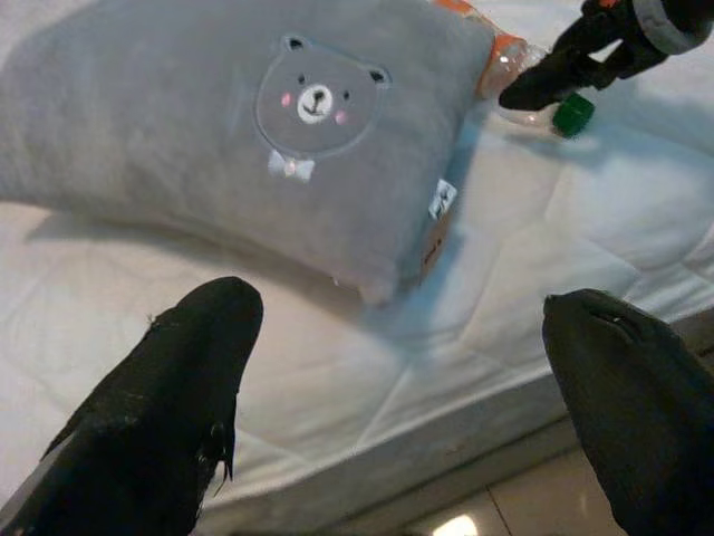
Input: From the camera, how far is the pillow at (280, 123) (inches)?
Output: 10.7 in
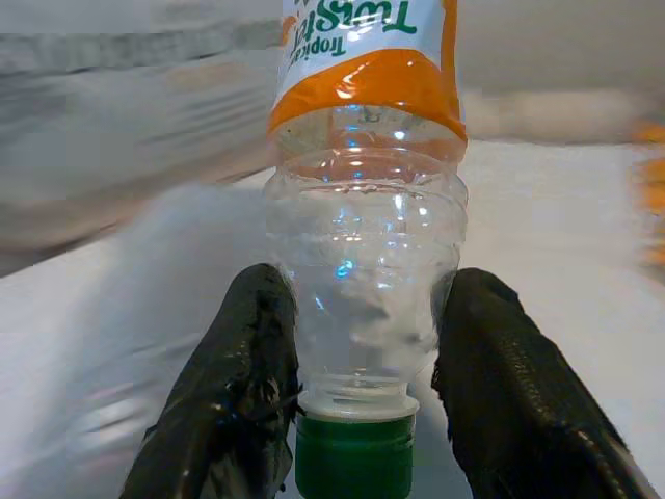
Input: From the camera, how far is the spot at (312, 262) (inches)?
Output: 3.5 in
